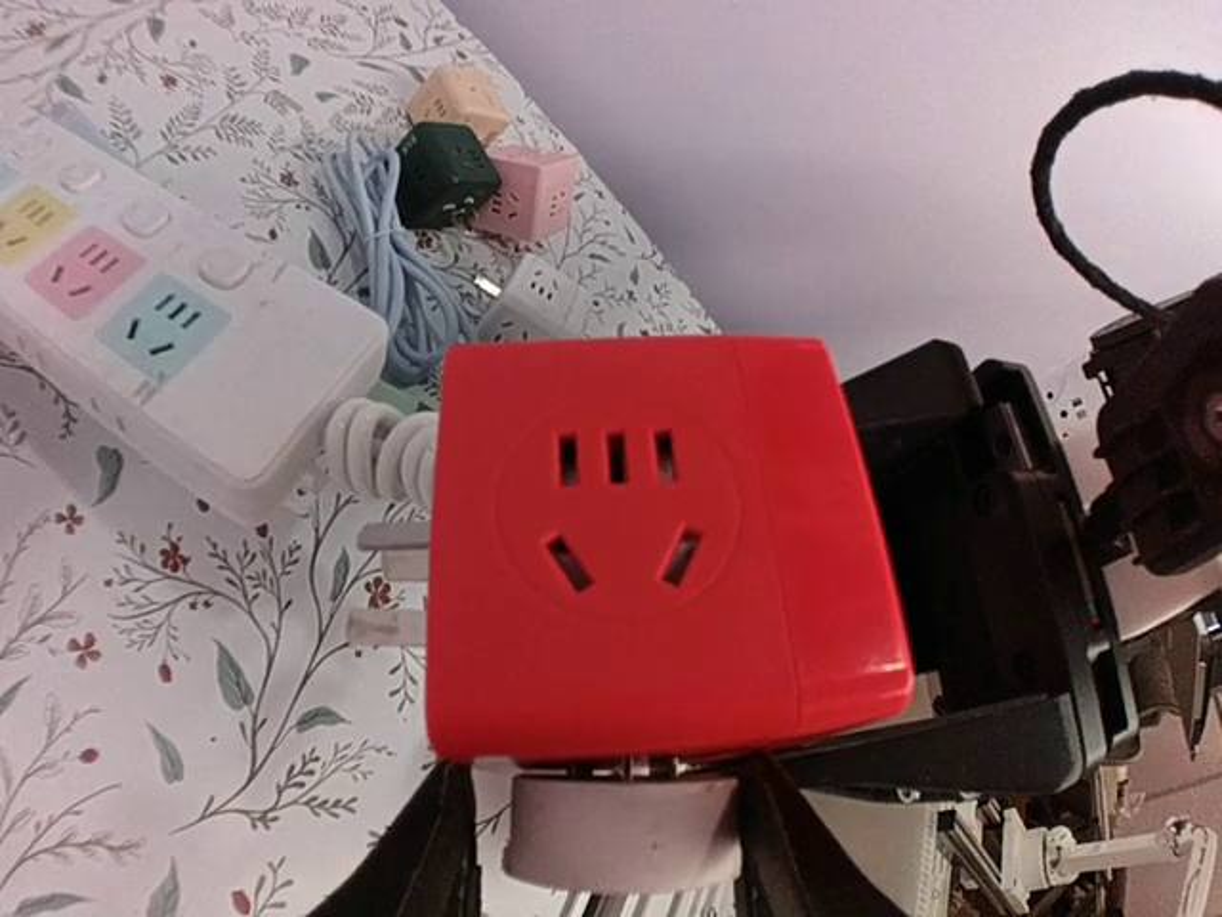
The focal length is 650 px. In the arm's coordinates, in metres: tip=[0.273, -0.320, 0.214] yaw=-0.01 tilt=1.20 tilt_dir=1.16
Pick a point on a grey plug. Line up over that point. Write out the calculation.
Grey plug: at (621, 837)
Spot straight below the gripper: (607, 786)
Gap right in the image: about -0.009 m (measured in the arm's xy plane; from this camera angle, the point appears right of the landing spot)
Gap up in the image: about -0.009 m
Image right, in the arm's axes = (cos(yaw), sin(yaw)) = (cos(-0.01), sin(-0.01)) = (1.000, -0.010)
Image up, in the arm's axes = (-sin(yaw), cos(yaw)) = (0.010, 1.000)
Move = gap right * image right + gap up * image up = -0.009 * (1.000, -0.010) + (-0.009) * (0.010, 1.000) = (-0.009, -0.009) m
Goal = tip + move = (0.273, -0.320) + (-0.009, -0.009) = (0.264, -0.329) m
Distance to move = sqrt((-0.009)^2 + (-0.009)^2) = 0.013 m
Lined up already (within 0.02 m)? 0.013 < 0.02, so yes
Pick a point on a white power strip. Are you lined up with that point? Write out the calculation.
White power strip: at (153, 325)
Spot straight below the gripper: (607, 786)
Gap right in the image: about -0.093 m
Gap up in the image: about 0.118 m
Image right, in the arm's axes = (cos(yaw), sin(yaw)) = (cos(-0.01), sin(-0.01)) = (1.000, -0.010)
Image up, in the arm's axes = (-sin(yaw), cos(yaw)) = (0.010, 1.000)
Move = gap right * image right + gap up * image up = -0.093 * (1.000, -0.010) + 0.118 * (0.010, 1.000) = (-0.092, 0.119) m
Goal = tip + move = (0.273, -0.320) + (-0.092, 0.119) = (0.181, -0.201) m
Distance to move = sqrt((-0.092)^2 + 0.119^2) = 0.150 m
Lined up (within 0.02 m)? 0.150 >= 0.02, so no
